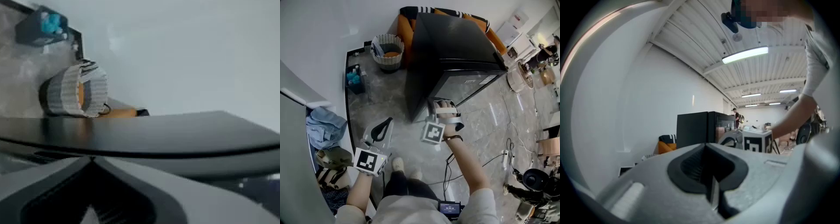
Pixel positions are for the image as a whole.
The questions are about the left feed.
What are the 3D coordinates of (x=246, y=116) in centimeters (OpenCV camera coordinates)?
(90.5, 6.1, 136.5)

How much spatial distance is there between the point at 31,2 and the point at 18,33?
220mm

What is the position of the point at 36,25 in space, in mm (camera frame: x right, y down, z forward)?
(-571, -483, 704)

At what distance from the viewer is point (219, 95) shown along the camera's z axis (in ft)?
4.53

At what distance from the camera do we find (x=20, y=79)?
841mm

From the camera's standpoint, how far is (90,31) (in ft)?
4.44

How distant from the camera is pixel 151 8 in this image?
1155 mm

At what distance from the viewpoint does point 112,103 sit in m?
1.56

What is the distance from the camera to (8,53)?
738 millimetres

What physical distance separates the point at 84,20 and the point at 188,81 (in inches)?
40.16

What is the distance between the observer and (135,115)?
1442mm

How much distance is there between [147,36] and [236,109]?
0.98 meters

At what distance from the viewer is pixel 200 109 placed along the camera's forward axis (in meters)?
1.44

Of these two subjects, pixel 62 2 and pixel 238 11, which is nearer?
pixel 62 2

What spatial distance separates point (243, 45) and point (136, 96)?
3.351 ft

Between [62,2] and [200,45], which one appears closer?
[62,2]

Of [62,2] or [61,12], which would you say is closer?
[62,2]
